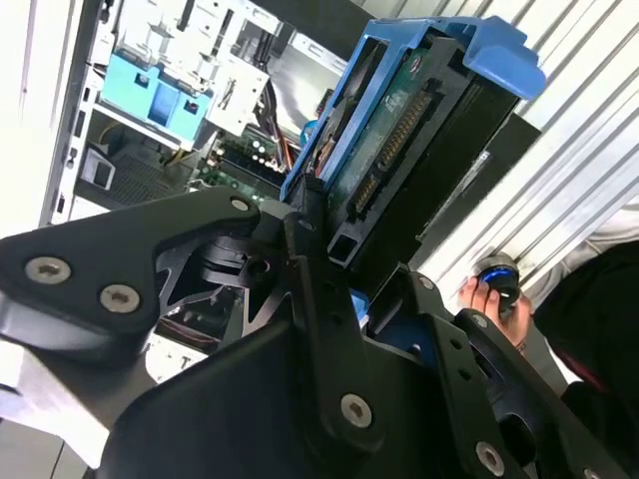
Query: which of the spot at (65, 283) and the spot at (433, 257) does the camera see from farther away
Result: The spot at (433, 257).
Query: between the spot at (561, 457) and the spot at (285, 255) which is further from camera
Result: The spot at (285, 255).
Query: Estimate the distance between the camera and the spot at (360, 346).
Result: 78 mm.
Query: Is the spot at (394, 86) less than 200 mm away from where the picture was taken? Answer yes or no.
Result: Yes.
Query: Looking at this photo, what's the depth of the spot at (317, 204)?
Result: 136 mm.
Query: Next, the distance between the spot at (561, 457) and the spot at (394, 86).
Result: 108 mm.
